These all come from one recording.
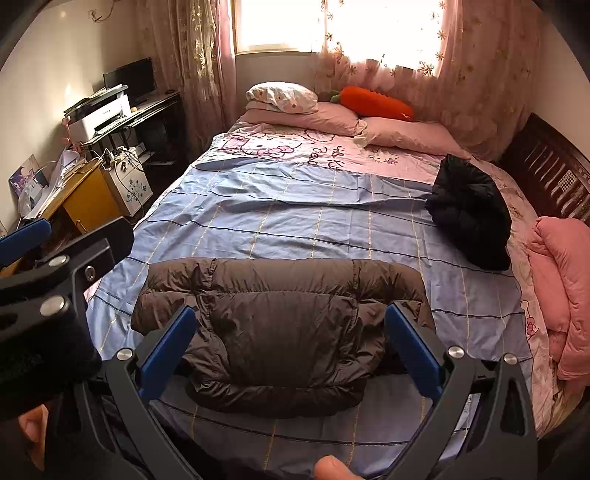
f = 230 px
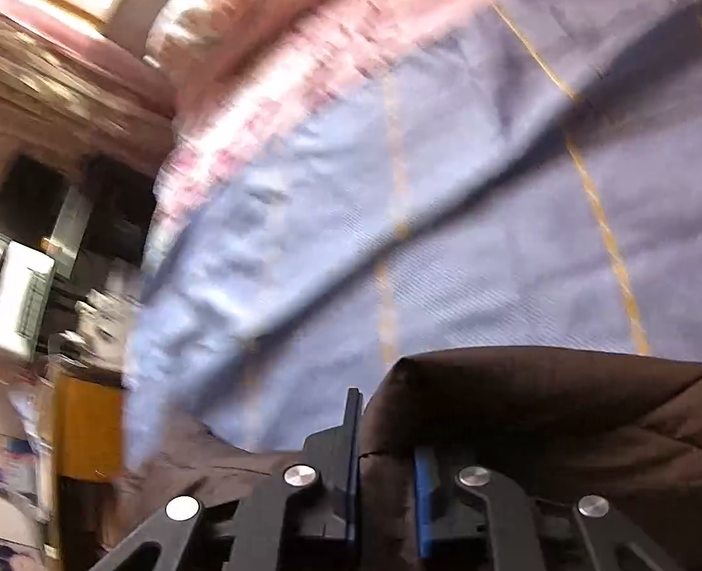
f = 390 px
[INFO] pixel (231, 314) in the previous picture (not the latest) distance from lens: 34 cm
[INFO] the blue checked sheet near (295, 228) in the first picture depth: 64 cm
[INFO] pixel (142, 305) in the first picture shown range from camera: 34 cm
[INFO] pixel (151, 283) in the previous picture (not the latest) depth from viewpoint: 39 cm
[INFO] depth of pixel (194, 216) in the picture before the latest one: 66 cm
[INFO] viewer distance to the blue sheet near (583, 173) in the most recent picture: 20 cm
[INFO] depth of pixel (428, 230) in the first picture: 65 cm
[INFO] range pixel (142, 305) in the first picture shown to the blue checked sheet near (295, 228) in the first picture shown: 44 cm
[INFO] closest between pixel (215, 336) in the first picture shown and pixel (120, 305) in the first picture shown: Pixel (215, 336) in the first picture shown
